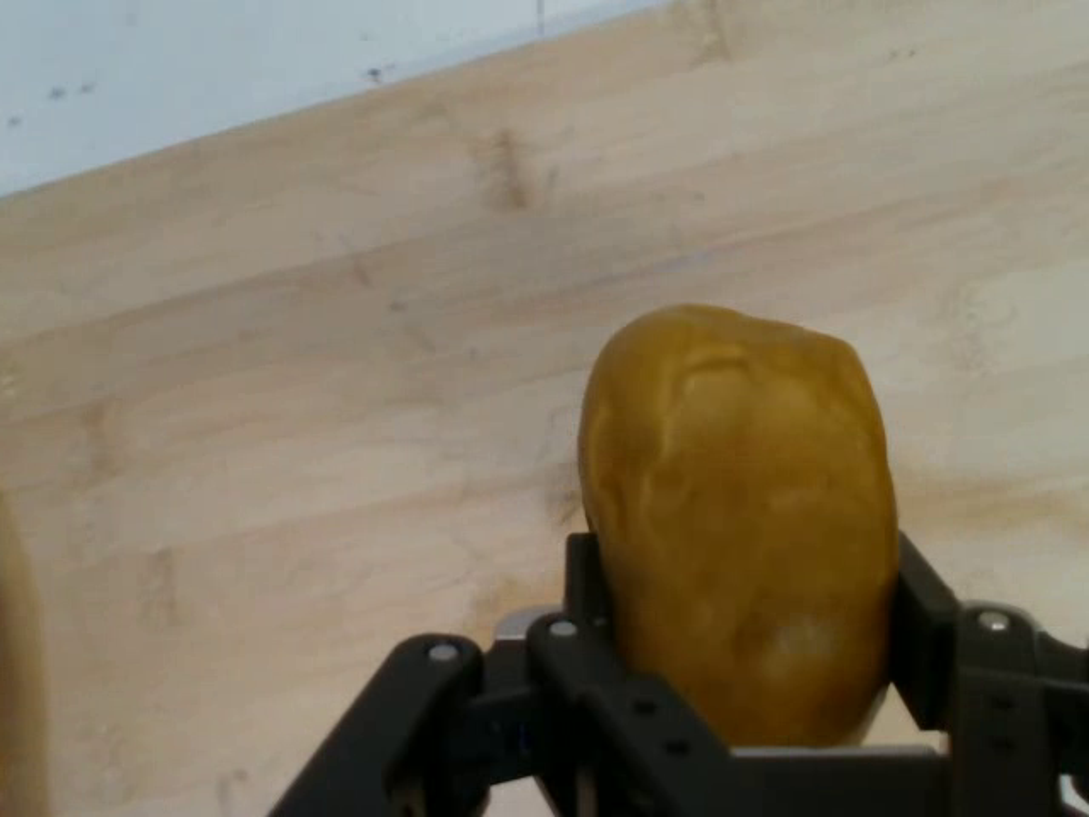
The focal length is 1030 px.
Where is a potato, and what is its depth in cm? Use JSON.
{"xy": [739, 501], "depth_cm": 14.9}
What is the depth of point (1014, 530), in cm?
25.8
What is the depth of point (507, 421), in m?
0.285
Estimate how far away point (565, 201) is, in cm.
28.3
